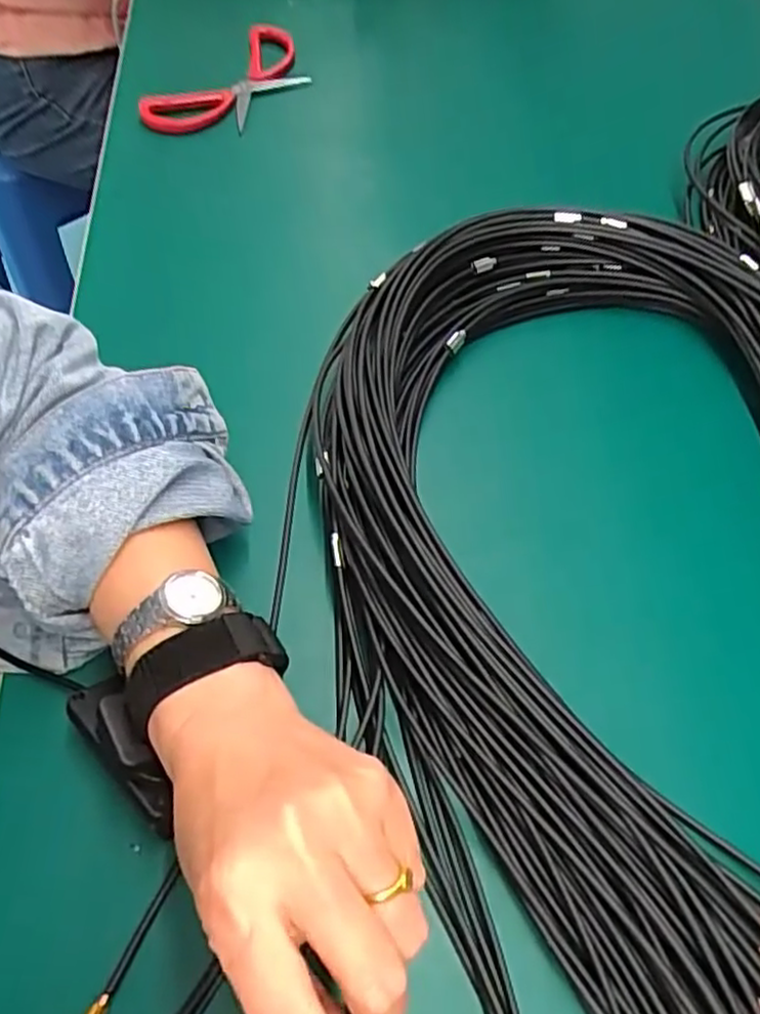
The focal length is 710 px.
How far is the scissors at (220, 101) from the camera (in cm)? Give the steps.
Edge pixels: (148, 130), (292, 37)
Physical size across the line of sight ≈ 14.0 cm
Size in the image = √((292 - 148)² + (130 - 37)²) = 171 px
Depth = focal length × physical size / size in the image = 710 × 14.0 / 171 = 58.1 cm
